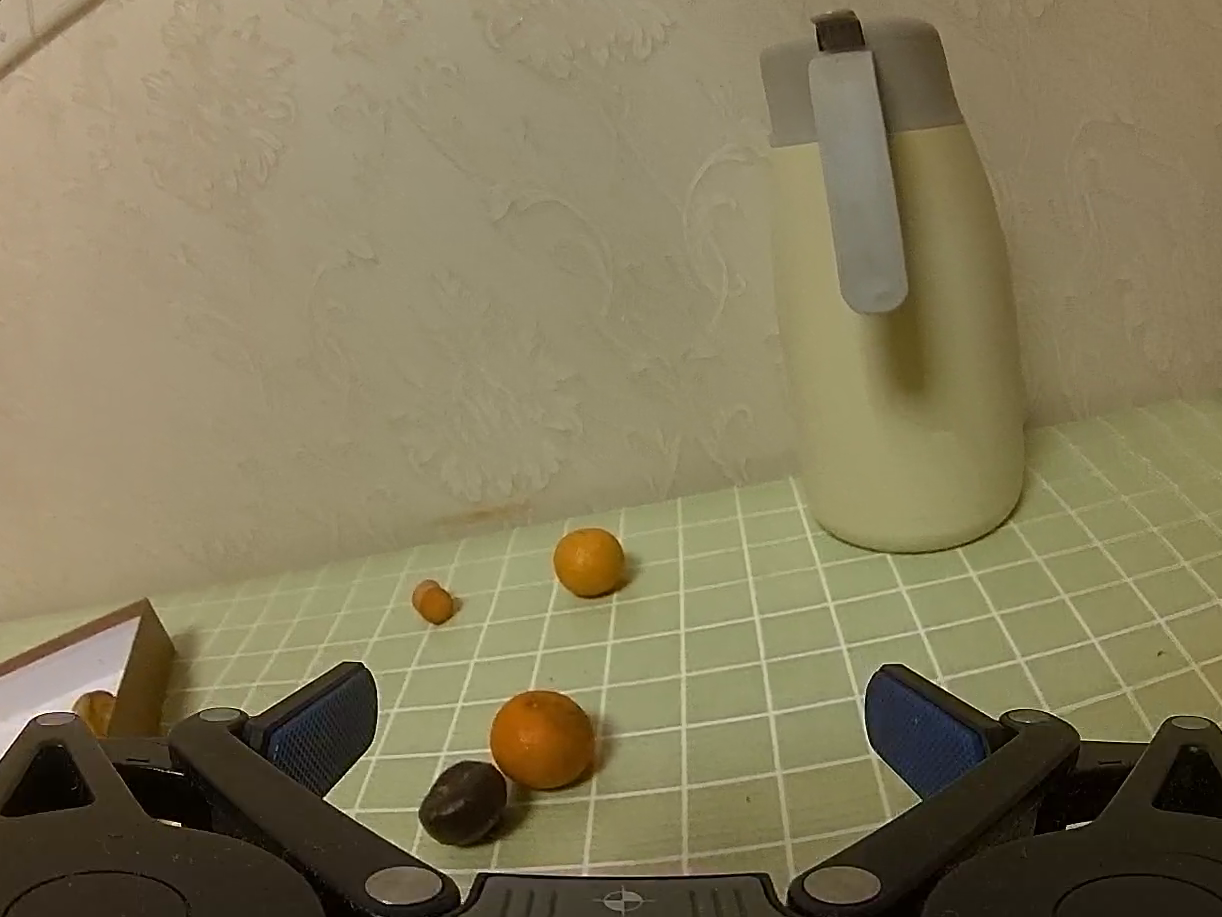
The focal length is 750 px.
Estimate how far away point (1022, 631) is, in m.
0.302
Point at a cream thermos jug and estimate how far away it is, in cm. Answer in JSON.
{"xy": [893, 284], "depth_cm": 27.2}
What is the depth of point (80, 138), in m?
0.414
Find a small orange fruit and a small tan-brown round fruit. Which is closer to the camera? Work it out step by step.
Small orange fruit: at (543, 740), depth ≈ 28.1 cm
Small tan-brown round fruit: at (432, 600), depth ≈ 42.4 cm
Depths: 28.1 < 42.4
Closer to the camera: small orange fruit
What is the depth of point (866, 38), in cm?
27.5
